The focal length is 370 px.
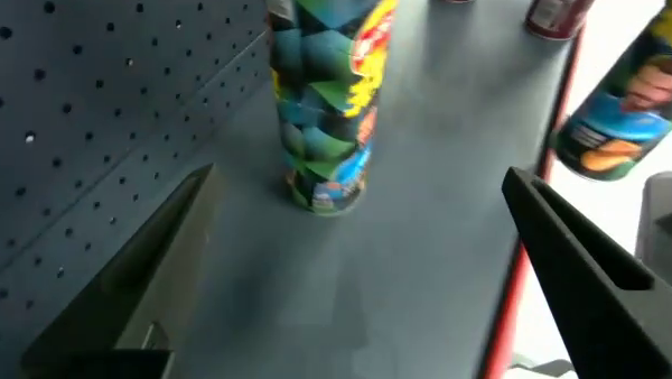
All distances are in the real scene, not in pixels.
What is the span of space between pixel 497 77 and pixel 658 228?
1.089 ft

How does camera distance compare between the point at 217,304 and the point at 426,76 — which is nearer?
the point at 217,304

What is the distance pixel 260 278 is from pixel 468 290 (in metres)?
0.155

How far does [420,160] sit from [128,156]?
0.244m

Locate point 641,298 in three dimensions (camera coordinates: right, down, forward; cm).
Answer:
(6.3, 2.3, 7.5)

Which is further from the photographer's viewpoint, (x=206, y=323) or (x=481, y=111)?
(x=481, y=111)

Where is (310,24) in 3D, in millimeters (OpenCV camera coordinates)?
(-12, -76, 170)

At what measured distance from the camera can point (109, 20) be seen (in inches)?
9.00

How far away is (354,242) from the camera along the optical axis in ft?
0.965

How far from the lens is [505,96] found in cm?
39.0

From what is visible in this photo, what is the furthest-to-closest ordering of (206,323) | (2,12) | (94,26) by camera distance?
(206,323), (94,26), (2,12)

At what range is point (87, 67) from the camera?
0.226 m

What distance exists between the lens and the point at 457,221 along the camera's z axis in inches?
11.99

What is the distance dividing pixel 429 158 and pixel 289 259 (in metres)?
0.159

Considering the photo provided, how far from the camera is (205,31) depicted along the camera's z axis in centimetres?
30.3

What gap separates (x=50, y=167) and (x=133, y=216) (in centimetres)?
8.2

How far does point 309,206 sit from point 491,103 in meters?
0.227

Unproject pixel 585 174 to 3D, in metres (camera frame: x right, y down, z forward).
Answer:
(0.213, -0.013, 0.314)

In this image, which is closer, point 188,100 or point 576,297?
point 576,297

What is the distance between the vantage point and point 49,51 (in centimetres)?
20.3

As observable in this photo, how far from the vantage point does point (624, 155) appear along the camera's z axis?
0.935 ft

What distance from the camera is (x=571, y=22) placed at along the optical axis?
1.436ft

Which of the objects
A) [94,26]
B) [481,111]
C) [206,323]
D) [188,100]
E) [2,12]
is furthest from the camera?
[481,111]
